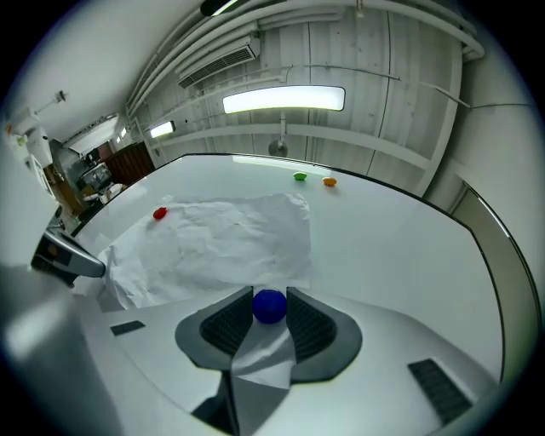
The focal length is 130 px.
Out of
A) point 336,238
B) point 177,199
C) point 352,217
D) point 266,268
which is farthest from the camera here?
point 177,199

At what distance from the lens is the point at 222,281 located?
118 mm

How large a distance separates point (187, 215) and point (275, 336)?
0.21 metres

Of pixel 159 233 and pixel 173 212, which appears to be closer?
pixel 159 233

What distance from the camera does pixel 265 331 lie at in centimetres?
8.5

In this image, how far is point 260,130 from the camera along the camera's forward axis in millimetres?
1235

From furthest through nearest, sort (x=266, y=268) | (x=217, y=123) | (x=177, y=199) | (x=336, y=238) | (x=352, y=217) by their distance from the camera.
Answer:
(x=217, y=123) → (x=177, y=199) → (x=352, y=217) → (x=336, y=238) → (x=266, y=268)

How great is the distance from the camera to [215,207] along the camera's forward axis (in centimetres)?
20.7

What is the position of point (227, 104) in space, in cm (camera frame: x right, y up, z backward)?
(-45.4, 118.1, -101.7)

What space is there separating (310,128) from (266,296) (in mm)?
1331

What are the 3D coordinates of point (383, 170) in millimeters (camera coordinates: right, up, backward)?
(1177, 516, -1059)

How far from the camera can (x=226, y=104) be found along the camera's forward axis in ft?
3.35

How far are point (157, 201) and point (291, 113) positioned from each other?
1467mm

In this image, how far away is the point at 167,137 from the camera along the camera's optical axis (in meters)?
2.08

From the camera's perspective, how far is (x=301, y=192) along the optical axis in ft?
0.76

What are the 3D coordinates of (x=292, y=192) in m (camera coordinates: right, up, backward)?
(0.038, 0.051, -0.234)

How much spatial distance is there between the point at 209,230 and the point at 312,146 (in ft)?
4.84

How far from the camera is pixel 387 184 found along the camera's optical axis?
0.884ft

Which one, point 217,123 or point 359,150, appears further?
point 217,123

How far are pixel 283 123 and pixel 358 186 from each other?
1.15 m

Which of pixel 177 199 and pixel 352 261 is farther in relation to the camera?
pixel 177 199

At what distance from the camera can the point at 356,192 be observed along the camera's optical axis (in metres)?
0.23

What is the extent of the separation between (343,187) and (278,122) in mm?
1364
